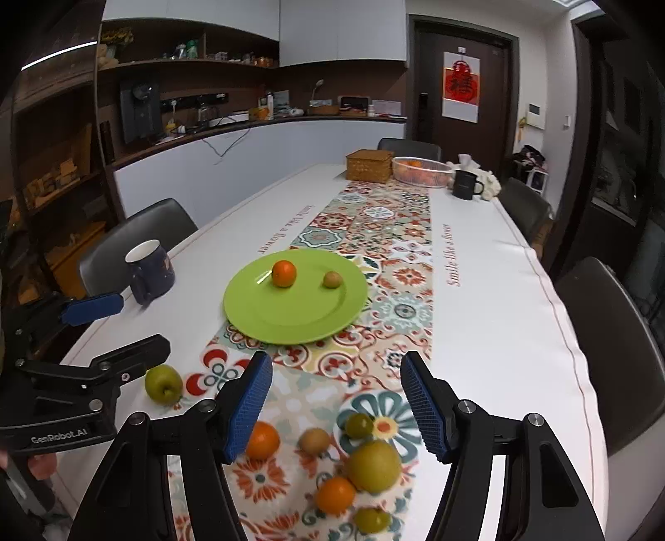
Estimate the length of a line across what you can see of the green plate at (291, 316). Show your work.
Physical size ≈ 22.0 cm
Edge pixels: (222, 296), (368, 296)
Apparent size = 368 - 222 = 146 px
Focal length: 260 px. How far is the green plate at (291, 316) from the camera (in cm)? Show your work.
Depth = focal length × physical size / apparent size = 260 × 22.0 / 146 = 39.2 cm
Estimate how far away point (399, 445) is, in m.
0.218
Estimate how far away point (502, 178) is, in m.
1.829
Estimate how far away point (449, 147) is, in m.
1.949
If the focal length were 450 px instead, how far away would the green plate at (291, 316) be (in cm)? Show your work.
Depth = focal length × physical size / apparent size = 450 × 22.0 / 146 = 67.8 cm
